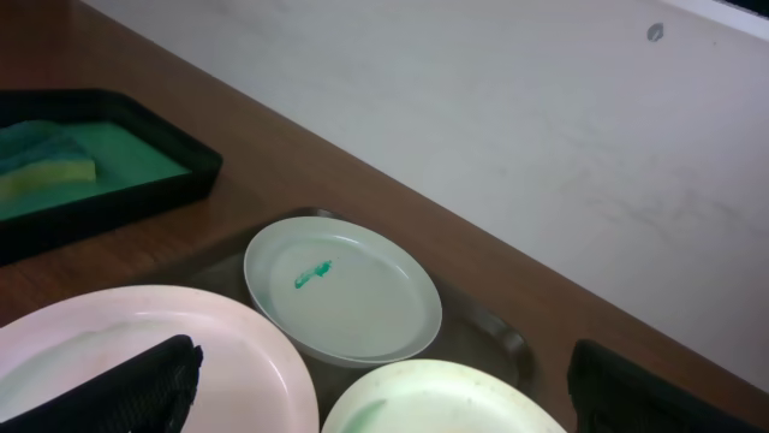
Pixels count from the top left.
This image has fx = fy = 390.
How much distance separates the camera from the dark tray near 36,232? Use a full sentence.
The z-distance from the camera to the dark tray near 36,232 is 27.2 cm.
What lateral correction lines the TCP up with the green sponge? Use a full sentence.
The left/right displacement of the green sponge relative to the tool tip is 29.3 cm left.
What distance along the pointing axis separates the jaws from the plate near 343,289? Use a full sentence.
The gripper's remaining advance to be level with the plate near 343,289 is 24.5 cm.
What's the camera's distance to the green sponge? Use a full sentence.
The estimated depth of the green sponge from the camera is 33.3 cm.
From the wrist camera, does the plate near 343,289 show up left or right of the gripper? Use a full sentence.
To line up with the plate near 343,289, the gripper must shift left.
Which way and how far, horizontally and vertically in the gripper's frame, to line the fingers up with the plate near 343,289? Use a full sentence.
The alignment correction needed for the plate near 343,289 in the gripper's frame is 3.9 cm left and 15.3 cm down.
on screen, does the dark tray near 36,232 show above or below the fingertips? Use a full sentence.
The dark tray near 36,232 appears above the fingertips in the picture.
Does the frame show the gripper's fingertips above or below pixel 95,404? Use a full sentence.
The gripper's fingertips appear above pixel 95,404 in the frame.
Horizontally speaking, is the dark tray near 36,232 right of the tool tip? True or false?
false
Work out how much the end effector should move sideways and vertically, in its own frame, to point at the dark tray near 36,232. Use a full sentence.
In the end effector's frame, pointing the fingers straight at the dark tray near 36,232 calls for a shift of 24.4 cm left and 5.3 cm down.
